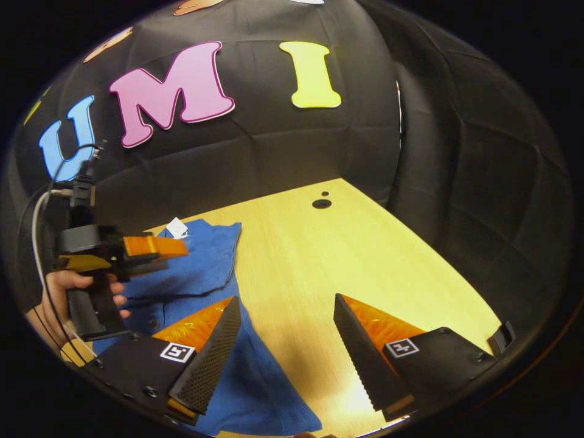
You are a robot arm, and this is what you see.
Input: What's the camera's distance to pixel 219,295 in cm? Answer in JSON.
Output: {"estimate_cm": 30.1}
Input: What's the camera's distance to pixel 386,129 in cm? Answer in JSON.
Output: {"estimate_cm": 60.8}
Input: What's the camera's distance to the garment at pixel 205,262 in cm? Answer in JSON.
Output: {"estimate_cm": 38.8}
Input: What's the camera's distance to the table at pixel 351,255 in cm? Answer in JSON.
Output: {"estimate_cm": 35.9}
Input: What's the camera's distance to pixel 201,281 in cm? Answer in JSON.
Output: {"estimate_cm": 33.6}
